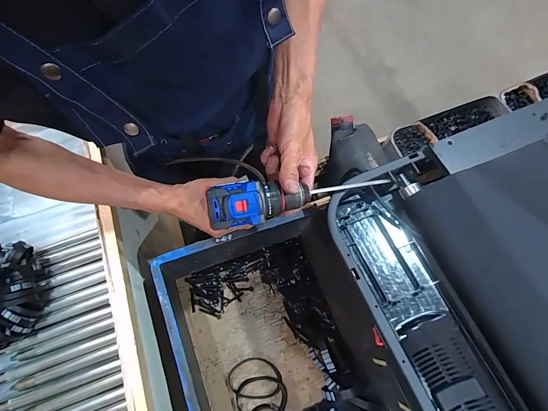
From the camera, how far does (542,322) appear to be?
401 mm

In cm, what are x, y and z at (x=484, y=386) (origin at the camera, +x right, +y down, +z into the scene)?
(25.9, 22.6, 41.3)

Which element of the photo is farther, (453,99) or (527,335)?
(453,99)

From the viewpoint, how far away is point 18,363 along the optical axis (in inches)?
30.81

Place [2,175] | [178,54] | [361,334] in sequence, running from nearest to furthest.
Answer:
[178,54], [2,175], [361,334]

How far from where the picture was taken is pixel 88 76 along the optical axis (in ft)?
0.790

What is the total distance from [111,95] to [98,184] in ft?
0.595

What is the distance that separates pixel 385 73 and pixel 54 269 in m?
1.805

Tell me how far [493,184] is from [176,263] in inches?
20.69

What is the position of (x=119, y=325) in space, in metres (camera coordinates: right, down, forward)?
(-0.227, 0.176, 0.432)

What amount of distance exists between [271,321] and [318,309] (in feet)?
0.355

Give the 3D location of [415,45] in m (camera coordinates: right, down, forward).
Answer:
(0.783, -0.904, 1.834)

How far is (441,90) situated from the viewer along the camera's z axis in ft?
5.763

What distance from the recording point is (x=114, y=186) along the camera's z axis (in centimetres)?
41.2

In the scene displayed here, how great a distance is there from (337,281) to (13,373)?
87.5 cm

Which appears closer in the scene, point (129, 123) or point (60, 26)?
point (60, 26)

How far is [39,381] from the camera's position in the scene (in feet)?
2.465

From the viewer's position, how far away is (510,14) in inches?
73.17

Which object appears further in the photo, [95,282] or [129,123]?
[95,282]

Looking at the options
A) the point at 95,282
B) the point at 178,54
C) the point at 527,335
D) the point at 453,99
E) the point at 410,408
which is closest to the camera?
the point at 178,54

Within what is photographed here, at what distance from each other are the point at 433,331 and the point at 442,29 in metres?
1.968

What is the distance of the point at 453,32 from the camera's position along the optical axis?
1864 millimetres

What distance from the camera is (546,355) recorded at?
1.294ft
